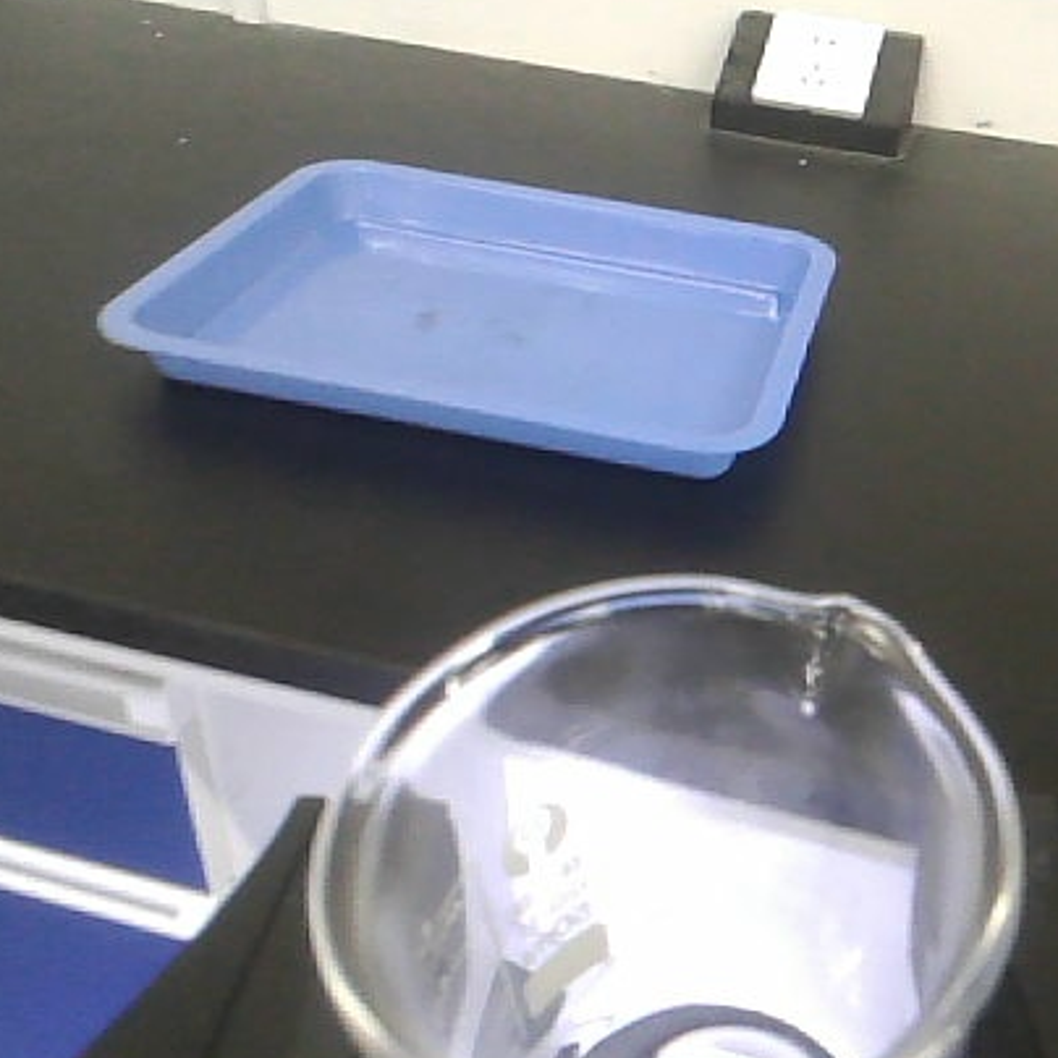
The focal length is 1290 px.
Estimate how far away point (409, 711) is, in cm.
11.4
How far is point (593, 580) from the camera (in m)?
0.530
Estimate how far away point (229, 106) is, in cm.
94.8
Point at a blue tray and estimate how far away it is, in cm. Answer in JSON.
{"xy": [580, 326], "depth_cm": 71.4}
